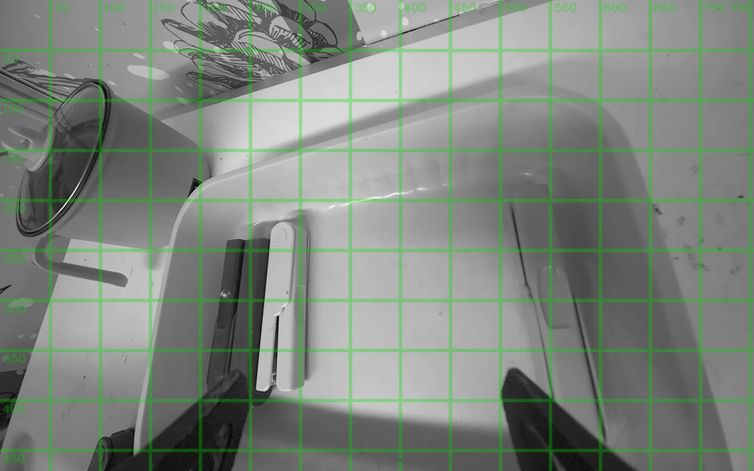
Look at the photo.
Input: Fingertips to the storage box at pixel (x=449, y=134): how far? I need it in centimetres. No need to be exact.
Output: Approximately 15 cm.
